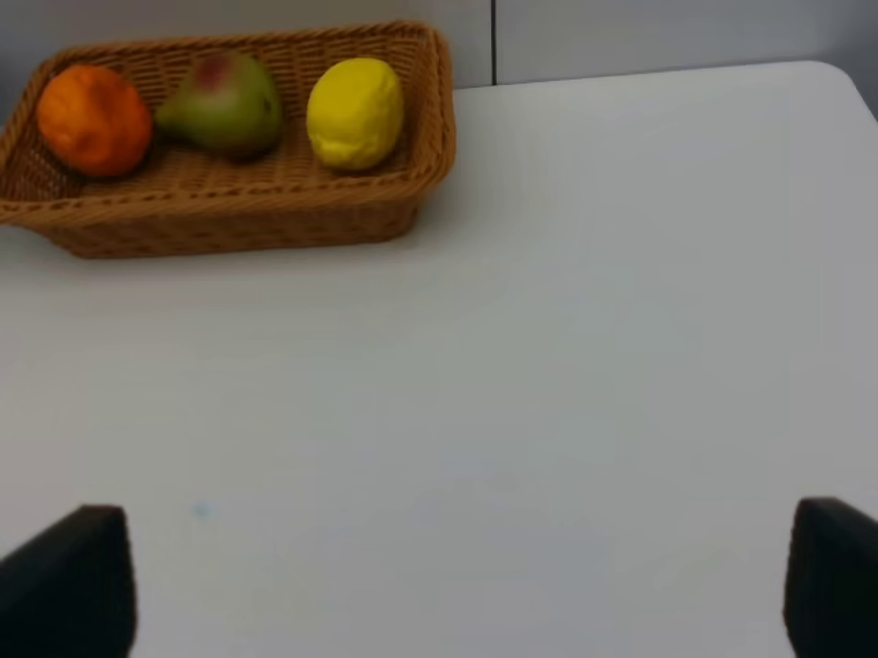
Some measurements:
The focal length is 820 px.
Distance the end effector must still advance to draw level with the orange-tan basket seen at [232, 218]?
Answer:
404 millimeters
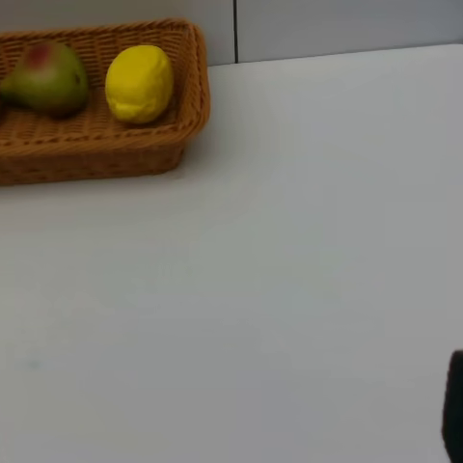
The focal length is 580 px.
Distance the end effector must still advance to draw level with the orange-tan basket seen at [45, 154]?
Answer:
384 millimeters
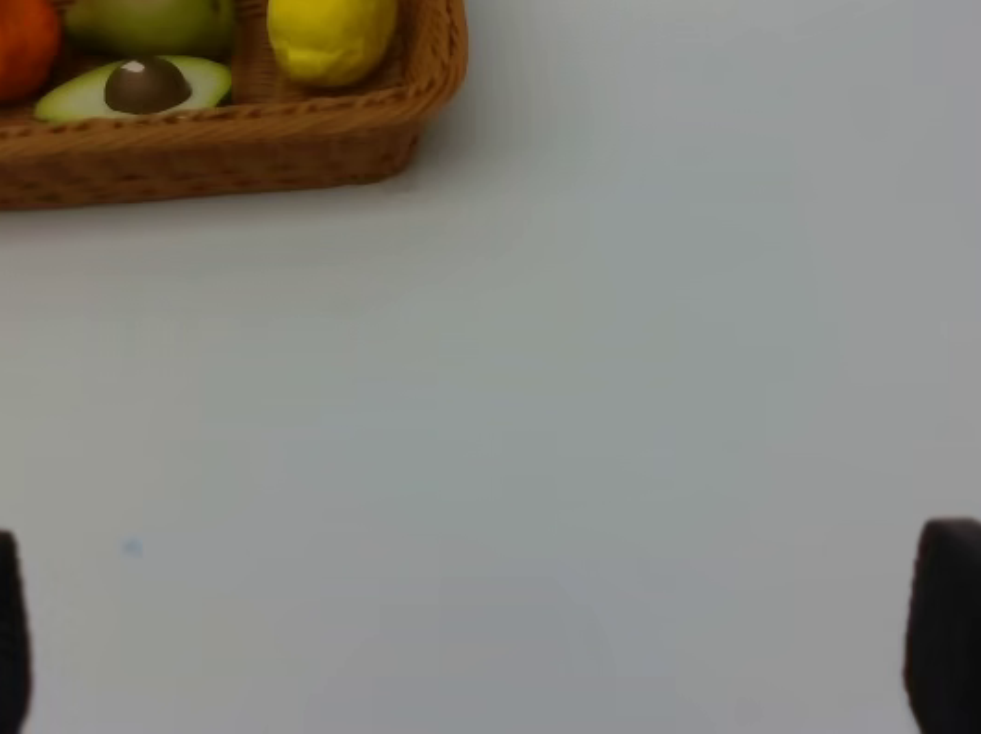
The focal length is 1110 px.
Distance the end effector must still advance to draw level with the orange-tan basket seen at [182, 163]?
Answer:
410 millimeters
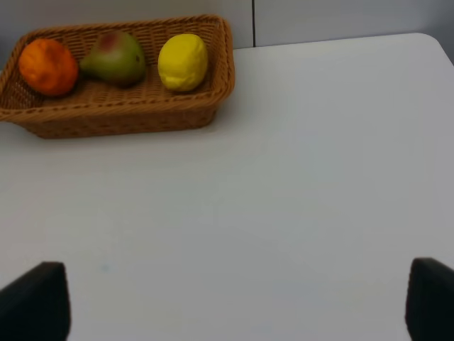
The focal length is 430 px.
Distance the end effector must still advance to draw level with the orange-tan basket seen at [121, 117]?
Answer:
404 millimeters
